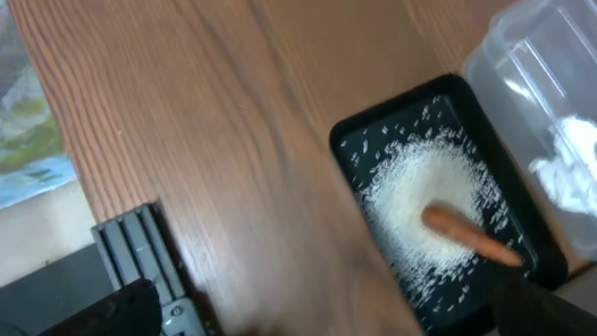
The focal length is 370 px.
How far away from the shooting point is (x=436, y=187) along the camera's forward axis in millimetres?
428

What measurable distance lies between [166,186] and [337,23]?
28.6cm

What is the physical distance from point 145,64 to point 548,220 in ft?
1.698

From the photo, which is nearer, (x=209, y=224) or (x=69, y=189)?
(x=209, y=224)

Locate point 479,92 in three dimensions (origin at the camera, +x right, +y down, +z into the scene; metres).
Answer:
(0.231, -0.096, 0.452)

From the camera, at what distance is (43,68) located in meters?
0.437

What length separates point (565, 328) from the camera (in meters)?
0.063

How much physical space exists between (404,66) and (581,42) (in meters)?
0.207

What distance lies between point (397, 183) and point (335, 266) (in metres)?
0.120

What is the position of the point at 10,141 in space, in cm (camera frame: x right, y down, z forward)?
(-63.9, -6.0, 86.3)

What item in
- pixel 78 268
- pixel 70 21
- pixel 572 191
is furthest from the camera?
pixel 78 268

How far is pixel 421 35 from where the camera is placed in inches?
18.32

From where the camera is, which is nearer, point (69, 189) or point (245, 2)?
point (245, 2)

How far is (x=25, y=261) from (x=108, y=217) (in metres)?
1.013

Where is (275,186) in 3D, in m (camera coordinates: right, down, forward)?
(-0.025, 0.021, 0.424)

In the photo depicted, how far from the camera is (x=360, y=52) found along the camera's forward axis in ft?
1.500

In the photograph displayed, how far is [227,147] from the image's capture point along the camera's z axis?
0.429m

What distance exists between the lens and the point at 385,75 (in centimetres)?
45.3

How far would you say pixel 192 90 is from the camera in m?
0.439

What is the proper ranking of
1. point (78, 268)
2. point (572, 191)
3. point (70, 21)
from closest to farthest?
point (572, 191)
point (70, 21)
point (78, 268)

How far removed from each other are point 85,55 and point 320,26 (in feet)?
0.912

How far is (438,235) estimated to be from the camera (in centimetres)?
41.7
